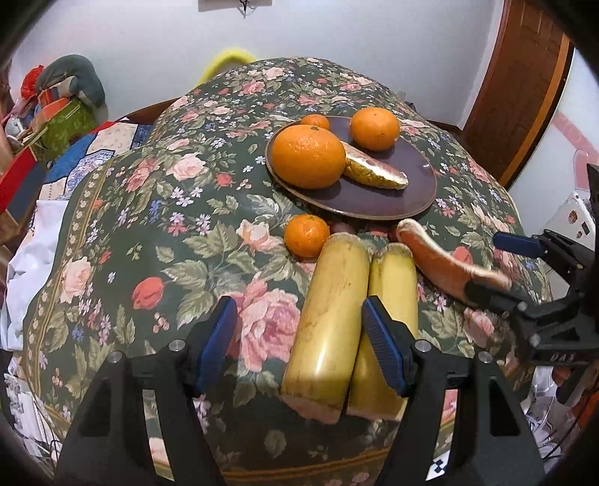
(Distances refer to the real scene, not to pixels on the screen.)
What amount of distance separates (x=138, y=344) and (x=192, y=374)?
9.0 centimetres

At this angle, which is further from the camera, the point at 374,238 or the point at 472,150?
the point at 472,150

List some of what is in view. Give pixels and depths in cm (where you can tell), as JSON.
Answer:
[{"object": "wooden door", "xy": [520, 74]}, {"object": "pinkish pomelo wedge", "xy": [438, 261], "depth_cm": 14.2}, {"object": "dark plate", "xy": [412, 182], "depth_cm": 23.0}]

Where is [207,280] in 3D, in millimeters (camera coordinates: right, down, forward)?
(-63, 27, 146)

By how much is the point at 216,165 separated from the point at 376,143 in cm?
18.5

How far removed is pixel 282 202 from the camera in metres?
0.201

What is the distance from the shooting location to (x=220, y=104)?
431 millimetres

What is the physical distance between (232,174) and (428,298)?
210mm

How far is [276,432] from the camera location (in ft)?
0.306

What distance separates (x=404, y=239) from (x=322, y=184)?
8.1cm

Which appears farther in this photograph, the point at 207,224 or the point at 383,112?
the point at 383,112

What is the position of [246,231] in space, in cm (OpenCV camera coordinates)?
(-4.2, -0.7, 17.7)

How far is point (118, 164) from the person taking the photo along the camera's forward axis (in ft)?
0.813

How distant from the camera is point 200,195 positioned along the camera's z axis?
199 mm

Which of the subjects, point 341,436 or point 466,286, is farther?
point 466,286

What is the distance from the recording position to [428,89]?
1404mm

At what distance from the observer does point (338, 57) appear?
44.61 inches

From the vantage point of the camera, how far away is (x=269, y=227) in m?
0.183
